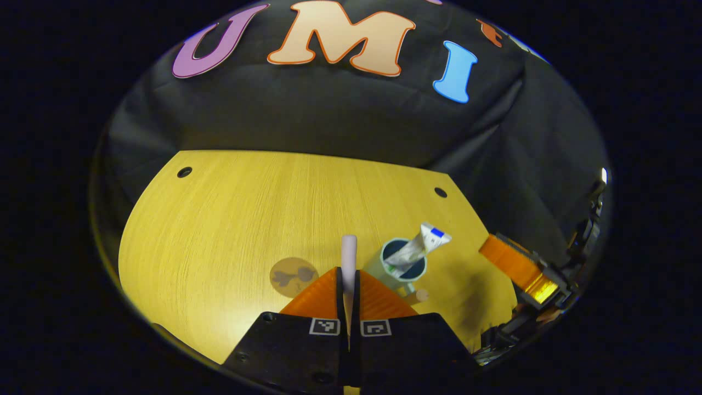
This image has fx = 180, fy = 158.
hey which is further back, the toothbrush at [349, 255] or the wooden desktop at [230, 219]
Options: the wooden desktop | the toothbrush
the wooden desktop
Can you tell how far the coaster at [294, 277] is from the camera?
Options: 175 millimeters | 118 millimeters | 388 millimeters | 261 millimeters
261 millimeters
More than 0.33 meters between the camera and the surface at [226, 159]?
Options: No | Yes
Yes
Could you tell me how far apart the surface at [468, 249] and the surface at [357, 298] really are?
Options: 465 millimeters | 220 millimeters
465 millimeters
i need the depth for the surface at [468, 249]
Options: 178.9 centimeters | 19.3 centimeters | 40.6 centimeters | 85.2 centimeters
40.6 centimeters
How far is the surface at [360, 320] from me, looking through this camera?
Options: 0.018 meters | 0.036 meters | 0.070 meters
0.070 meters
